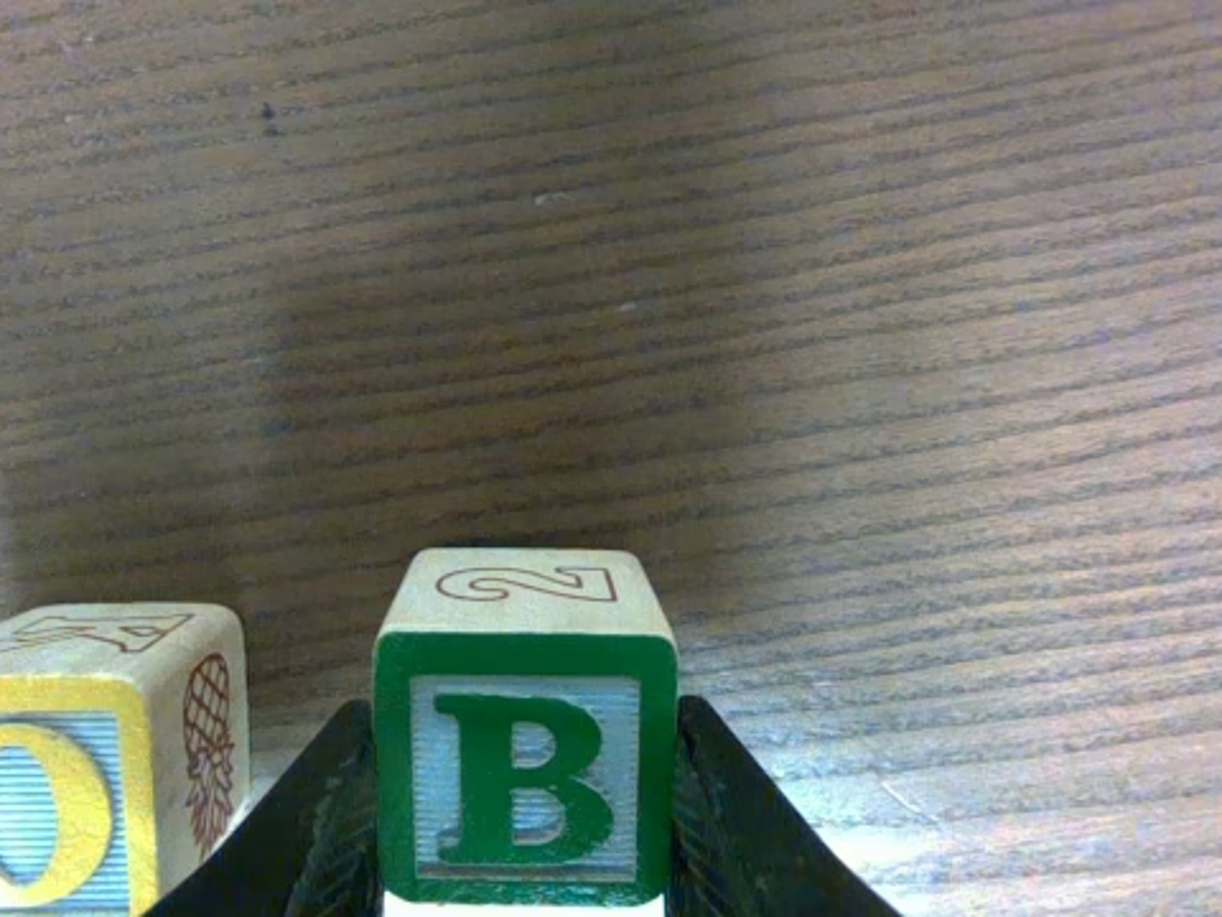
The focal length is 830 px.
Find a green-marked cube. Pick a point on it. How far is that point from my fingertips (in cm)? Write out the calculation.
Where the fingertips would meet: pixel (496, 751), depth: about 9.5 cm
Green-marked cube: pixel (525, 648), depth: about 7.8 cm
Forward = object depth - fingertip depth = 7.8 - 9.5 = -1.7 cm
Right of the fingertips: about 0.3 cm
Down from the fingertips: about -1.6 cm
Distance = sqrt(forward^2 + right^2 + down^2) = sqrt((-1.7)^2 + 0.3^2 + (-1.6)^2) = 2.4 cm
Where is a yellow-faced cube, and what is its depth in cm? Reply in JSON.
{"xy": [59, 742], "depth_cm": 8.4}
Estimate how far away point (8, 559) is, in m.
0.11
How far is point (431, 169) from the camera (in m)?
0.11
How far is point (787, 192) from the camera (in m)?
0.11
